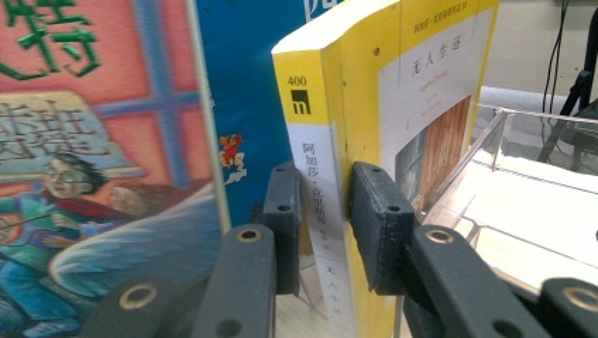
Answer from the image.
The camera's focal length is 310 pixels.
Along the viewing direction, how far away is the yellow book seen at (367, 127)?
About 10.3 cm

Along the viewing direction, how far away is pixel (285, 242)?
About 7.6 cm

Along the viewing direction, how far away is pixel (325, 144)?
About 8.8 cm

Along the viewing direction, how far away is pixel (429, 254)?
About 6.3 cm

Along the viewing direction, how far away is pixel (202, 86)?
About 17.8 cm

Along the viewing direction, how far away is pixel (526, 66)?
About 113.6 cm

